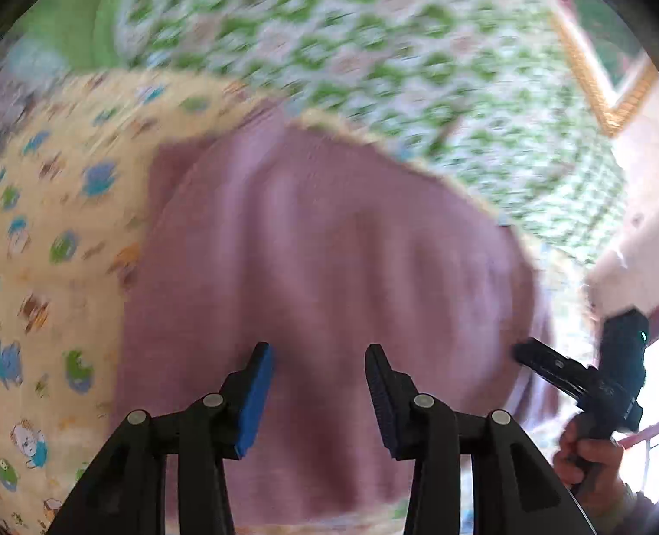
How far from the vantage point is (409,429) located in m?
0.07

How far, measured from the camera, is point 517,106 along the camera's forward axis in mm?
237

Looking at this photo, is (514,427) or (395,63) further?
(395,63)

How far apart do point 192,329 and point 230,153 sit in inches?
4.79

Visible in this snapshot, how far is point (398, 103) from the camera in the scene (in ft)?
0.85

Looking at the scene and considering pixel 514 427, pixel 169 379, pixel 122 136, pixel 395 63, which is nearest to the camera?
pixel 514 427

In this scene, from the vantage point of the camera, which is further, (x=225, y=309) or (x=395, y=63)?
(x=395, y=63)

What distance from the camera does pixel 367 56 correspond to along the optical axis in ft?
0.70

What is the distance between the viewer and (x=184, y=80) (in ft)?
0.61

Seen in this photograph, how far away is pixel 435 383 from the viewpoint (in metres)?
0.17

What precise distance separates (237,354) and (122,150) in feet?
0.56

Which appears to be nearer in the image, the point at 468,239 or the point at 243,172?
the point at 243,172

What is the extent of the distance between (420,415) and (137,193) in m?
0.20

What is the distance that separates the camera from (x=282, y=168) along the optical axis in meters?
0.18

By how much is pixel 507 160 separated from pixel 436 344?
32.2cm

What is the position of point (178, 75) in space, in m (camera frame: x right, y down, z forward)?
(-0.147, -0.196, 0.183)

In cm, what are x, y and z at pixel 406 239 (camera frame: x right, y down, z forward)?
(6.0, -2.2, 20.3)

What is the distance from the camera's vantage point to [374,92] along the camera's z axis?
0.819 feet

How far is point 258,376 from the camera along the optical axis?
9.2 cm

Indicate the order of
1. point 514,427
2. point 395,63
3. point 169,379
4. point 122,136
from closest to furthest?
point 514,427 → point 169,379 → point 122,136 → point 395,63

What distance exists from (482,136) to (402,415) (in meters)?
0.36

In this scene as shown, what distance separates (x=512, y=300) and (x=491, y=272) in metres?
0.05

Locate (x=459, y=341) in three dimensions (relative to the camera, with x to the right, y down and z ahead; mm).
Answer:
(106, 58, 192)
